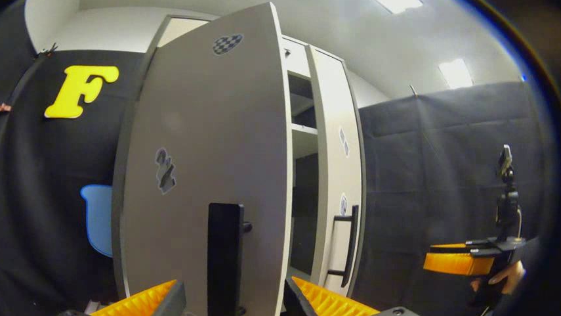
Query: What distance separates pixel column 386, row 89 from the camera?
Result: About 2.43 m.
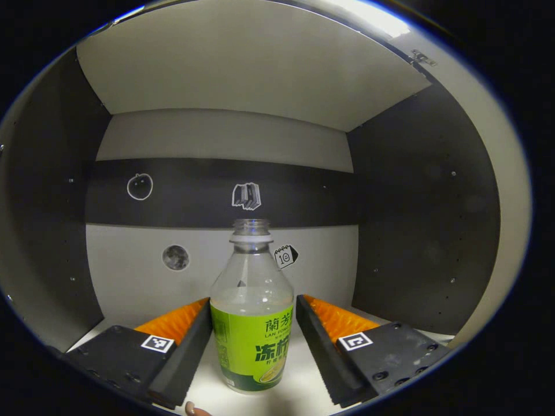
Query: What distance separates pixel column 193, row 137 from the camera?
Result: About 0.25 m.
